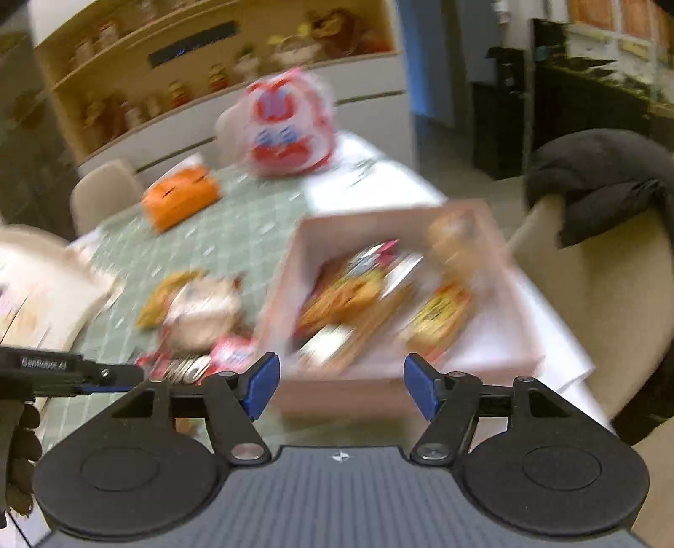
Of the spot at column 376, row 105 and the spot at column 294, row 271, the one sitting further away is the spot at column 376, row 105.
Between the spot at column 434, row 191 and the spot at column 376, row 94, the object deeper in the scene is the spot at column 434, row 191.
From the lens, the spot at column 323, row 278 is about 1.1 feet away.
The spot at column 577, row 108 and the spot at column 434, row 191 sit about 3.8 feet from each other.
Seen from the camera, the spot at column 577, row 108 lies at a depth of 4.1 feet.
